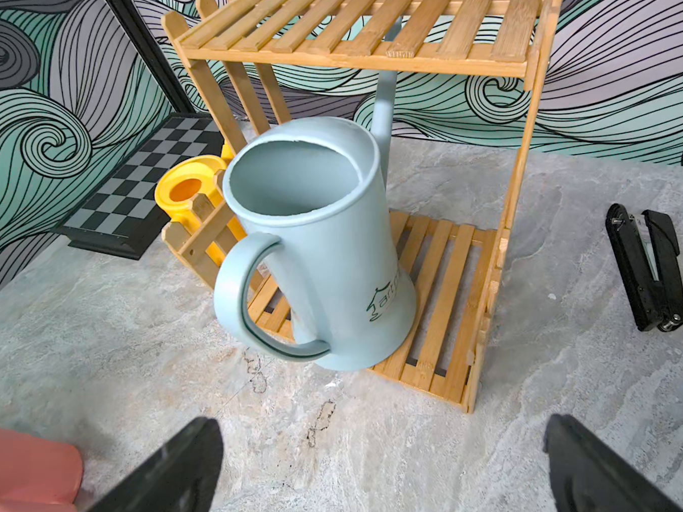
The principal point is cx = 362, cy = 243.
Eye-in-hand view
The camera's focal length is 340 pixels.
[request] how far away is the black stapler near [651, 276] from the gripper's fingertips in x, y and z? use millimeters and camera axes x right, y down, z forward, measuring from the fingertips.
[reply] (299, -14, 275)
